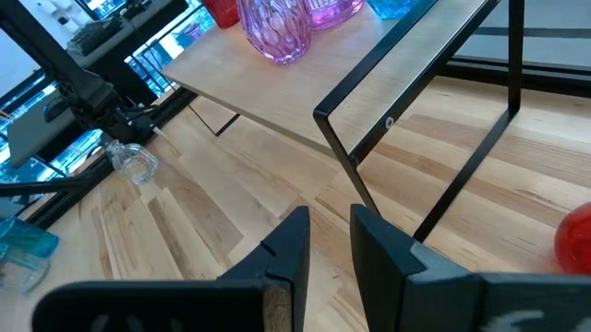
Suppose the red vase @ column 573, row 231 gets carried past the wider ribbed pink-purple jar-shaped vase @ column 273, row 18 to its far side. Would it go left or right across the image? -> left
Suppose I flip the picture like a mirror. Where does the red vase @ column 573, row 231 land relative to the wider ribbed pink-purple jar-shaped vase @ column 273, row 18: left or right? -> left
